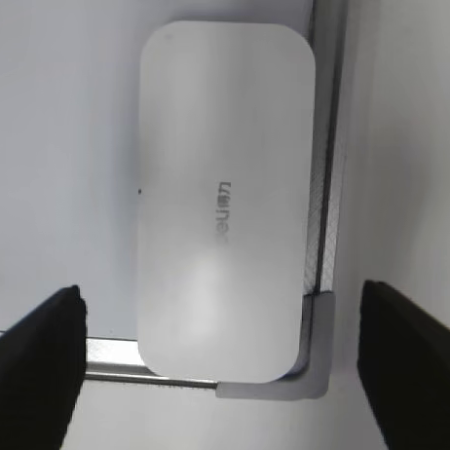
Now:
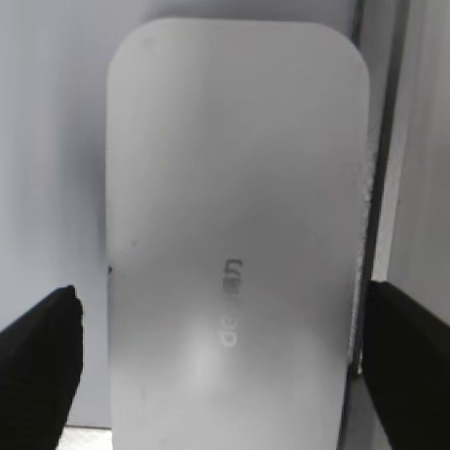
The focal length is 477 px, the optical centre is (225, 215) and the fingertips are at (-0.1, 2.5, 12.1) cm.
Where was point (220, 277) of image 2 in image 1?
[215, 196]
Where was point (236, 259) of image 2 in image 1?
[226, 182]
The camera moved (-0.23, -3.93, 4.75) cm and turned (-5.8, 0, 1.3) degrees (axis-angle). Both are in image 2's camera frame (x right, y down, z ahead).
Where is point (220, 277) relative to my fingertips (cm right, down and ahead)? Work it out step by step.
In image 1: (215, 196)
Lens distortion: small
With the camera's turn undone = (215, 196) rotated by (5.8, 0, -1.3) degrees = (214, 148)
Parallax in y = 148 − 277 = -129 px
Pixels from centre = 148 − 215 = -67 px
Depth = (focal length × move down − pixels from centre × move ahead) / parallax = (477 × (-3.93) − (-67) × 4.75) / (-129) = (-1874.61 − (-318.25)) / (-129) = -1556.36 / (-129) = 12.1 cm
Right of the camera = (x − centre x) × depth / focal length = (220 − 225) × 12.1 / 477 = -0.1 cm
Down from the camera = (y − centre y) × depth / focal length = (277 − 215) × 12.1 / 477 = 1.6 cm
From the fingertips = (right, down, depth) − fingertips = (-0.1, 1.6, 12.1) − (-0.1, 2.5, 12.1) = (0.0, -0.9, 0.0) cm
Would the fingertips close on that exact spot? yes
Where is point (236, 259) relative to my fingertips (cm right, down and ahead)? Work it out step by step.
In image 1: (226, 182)
Lens distortion: small
With the camera's turn undone = (226, 182) rotated by (5.8, 0, -1.3) degrees = (225, 133)
Parallax in y = 133 − 259 = -126 px
Pixels from centre = 133 − 215 = -82 px
Depth = (focal length × move down − pixels from centre × move ahead) / parallax = (477 × (-3.93) − (-82) × 4.75) / (-126) = (-1874.61 − (-389.5)) / (-126) = -1485.11 / (-126) = 11.8 cm
Right of the camera = (x − centre x) × depth / focal length = (236 − 225) × 11.8 / 477 = 0.3 cm
Down from the camera = (y − centre y) × depth / focal length = (259 − 215) × 11.8 / 477 = 1.1 cm
From the fingertips = (right, down, depth) − fingertips = (0.3, 1.1, 11.8) − (-0.1, 2.5, 12.1) = (0.4, -1.4, -0.3) cm
Would the fingertips close on that exact spot? maybe
